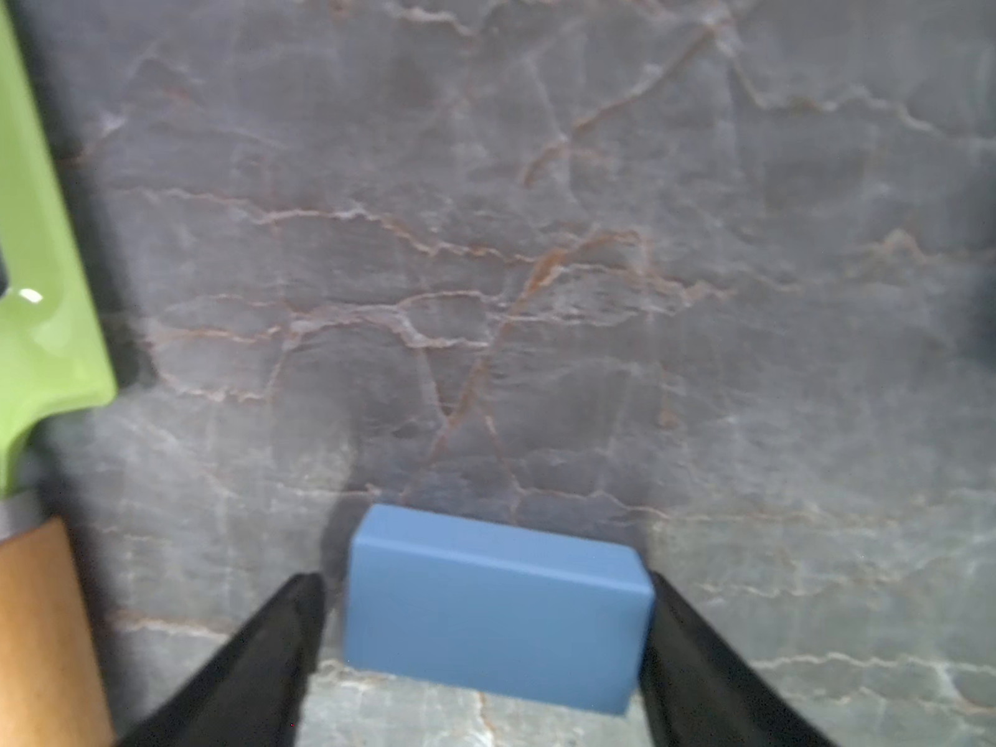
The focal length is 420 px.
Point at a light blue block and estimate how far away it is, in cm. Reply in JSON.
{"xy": [507, 610], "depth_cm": 8.3}
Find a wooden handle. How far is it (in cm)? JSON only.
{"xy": [1, 597], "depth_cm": 8.2}
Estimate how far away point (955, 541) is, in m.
0.091
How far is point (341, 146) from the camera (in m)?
0.085
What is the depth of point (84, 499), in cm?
10.0
